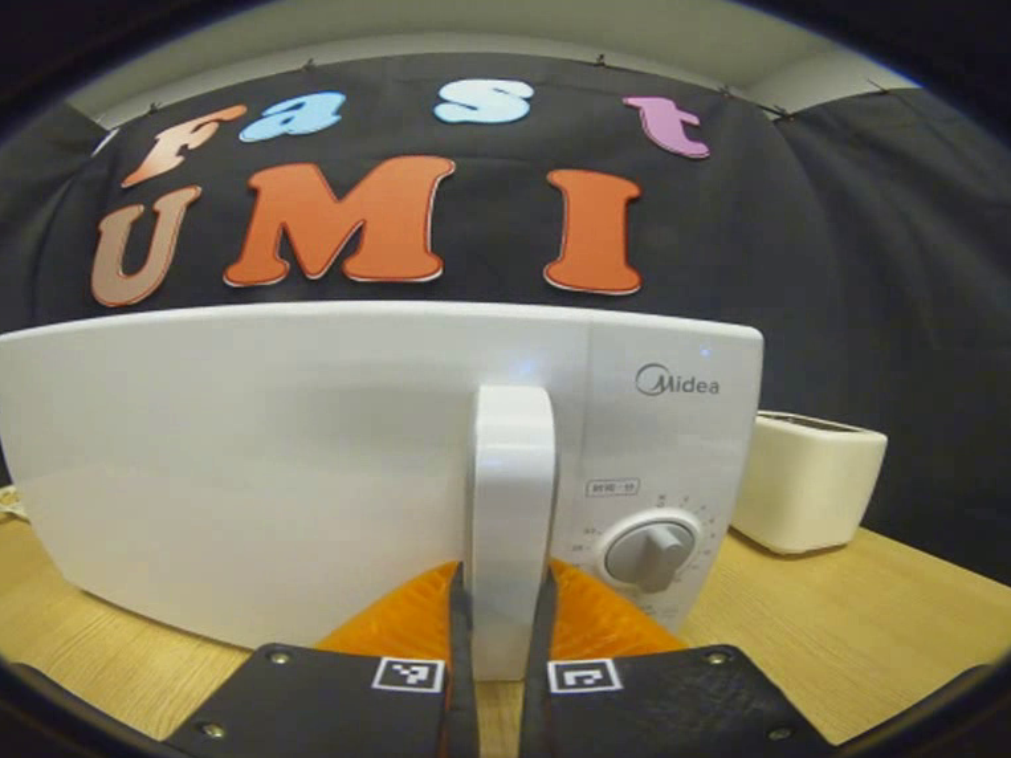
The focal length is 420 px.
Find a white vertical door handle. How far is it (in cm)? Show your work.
Pixel: (513, 483)
Edges: (468, 530), (550, 536)
Apparent span = √((550 − 468)² + (536 − 530)²) = 82 px
True span ≈ 2.4 cm
Depth = focal length × true span ÷ apparent span = 420 × 2.4 ÷ 82 = 12.3 cm
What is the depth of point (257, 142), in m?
0.555
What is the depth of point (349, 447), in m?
0.139
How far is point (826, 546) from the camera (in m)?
0.281
